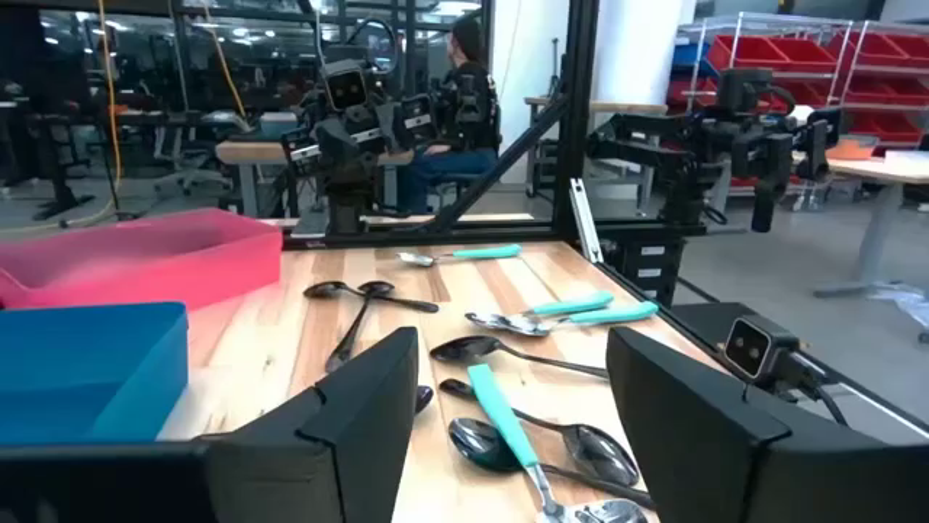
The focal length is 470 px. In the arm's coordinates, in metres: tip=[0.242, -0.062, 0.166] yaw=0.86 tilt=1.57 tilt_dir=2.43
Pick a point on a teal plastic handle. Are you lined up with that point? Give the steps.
Teal plastic handle: at (491, 398)
Spot straight below the gripper: below the image
Offset right in the image ~ 0.013 m
Offset up in the image ~ 0.204 m
Image right, in the arm's axes = (cos(yaw), sin(yaw)) = (cos(0.86), sin(0.86)) = (0.652, 0.758)
Image up, in the arm's axes = (-sin(yaw), cos(yaw)) = (-0.758, 0.652)
Move = offset right * image right + offset up * image up = 0.013 * (0.652, 0.758) + 0.204 * (-0.758, 0.652) = (-0.146, 0.143) m
Goal = tip + move = (0.242, -0.062) + (-0.146, 0.143) = (0.096, 0.081) m
Distance to move = sqrt((-0.146)**2 + 0.143**2) = 0.204 m
Lined up (within 0.02 m)? 0.204 >= 0.02, so no
